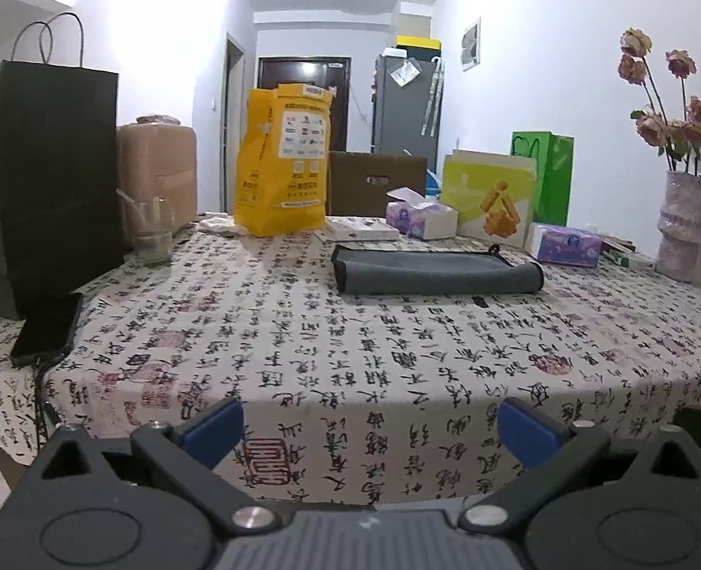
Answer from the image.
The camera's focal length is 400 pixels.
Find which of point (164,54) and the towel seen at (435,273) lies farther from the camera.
My answer is point (164,54).
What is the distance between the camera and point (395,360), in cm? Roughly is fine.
Point (395,360) sits about 35cm away.
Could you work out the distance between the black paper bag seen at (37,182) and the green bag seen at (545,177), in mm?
~962mm
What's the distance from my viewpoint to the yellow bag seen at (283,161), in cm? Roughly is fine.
Somewhere near 75cm.
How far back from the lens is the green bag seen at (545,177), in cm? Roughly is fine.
The green bag seen at (545,177) sits about 82cm away.
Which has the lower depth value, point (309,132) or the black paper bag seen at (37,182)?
The black paper bag seen at (37,182), by the look of it.
